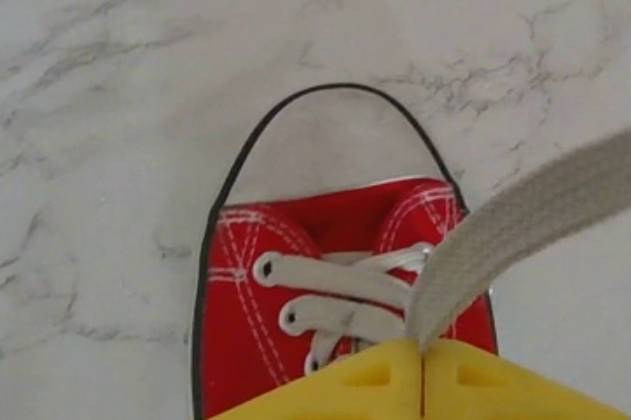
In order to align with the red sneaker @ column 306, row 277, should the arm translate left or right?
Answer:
left
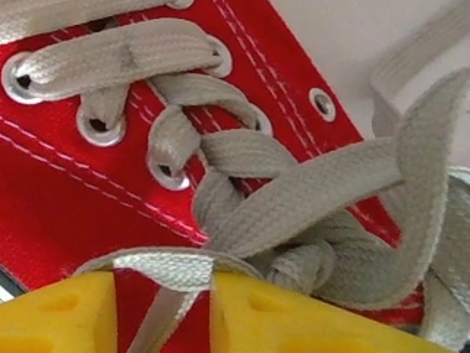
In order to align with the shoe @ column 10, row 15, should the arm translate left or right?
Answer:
left
